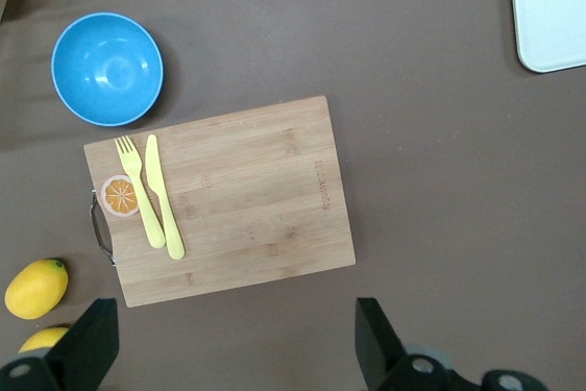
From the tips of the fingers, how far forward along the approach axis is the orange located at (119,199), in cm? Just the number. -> 37.7
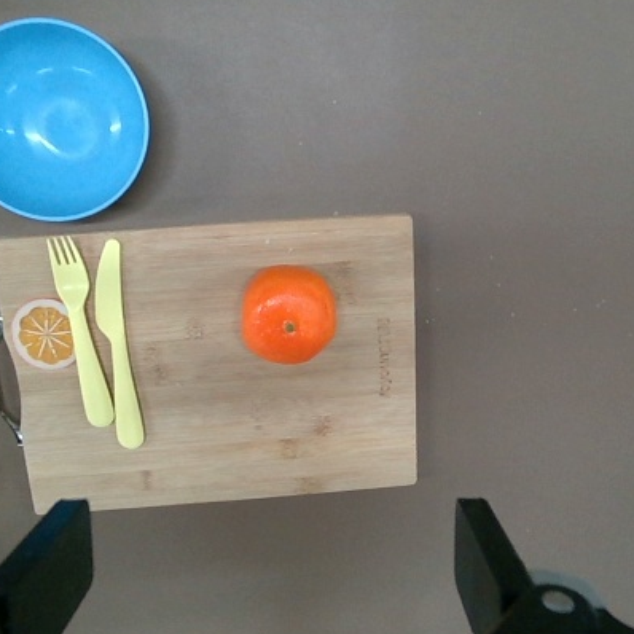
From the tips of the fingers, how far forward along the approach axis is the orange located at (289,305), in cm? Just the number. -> 27.8
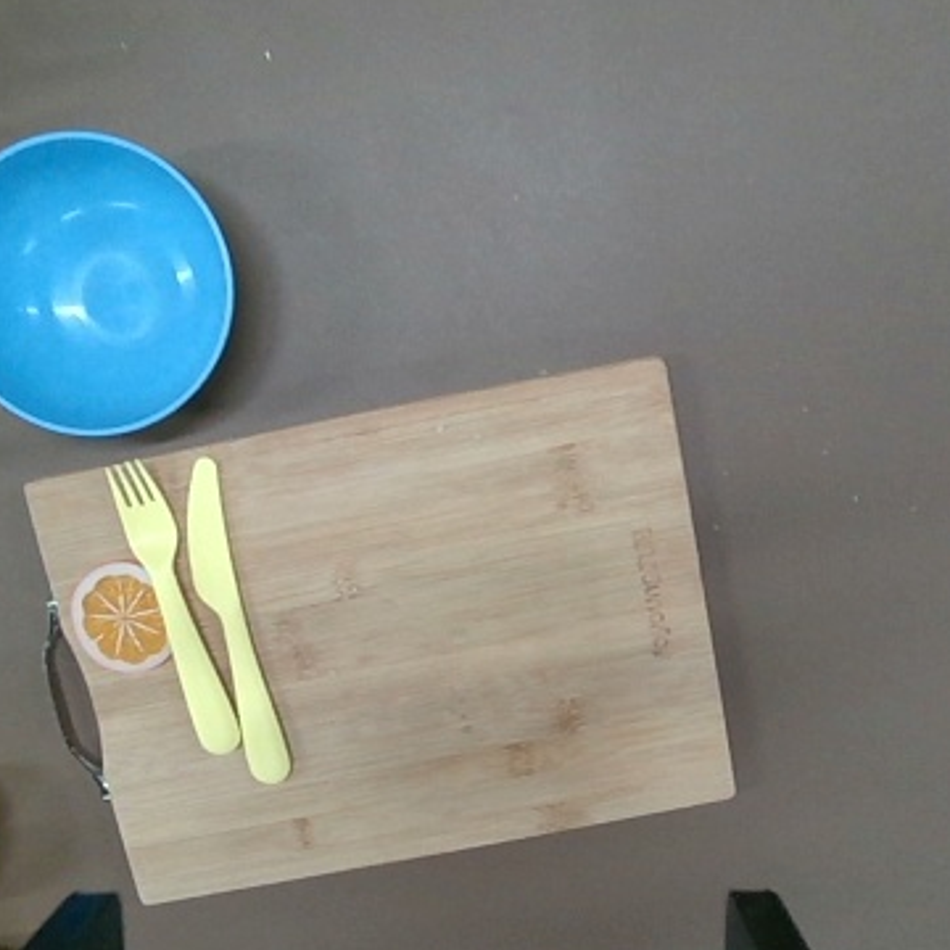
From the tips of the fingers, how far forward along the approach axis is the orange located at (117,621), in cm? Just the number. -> 35.9
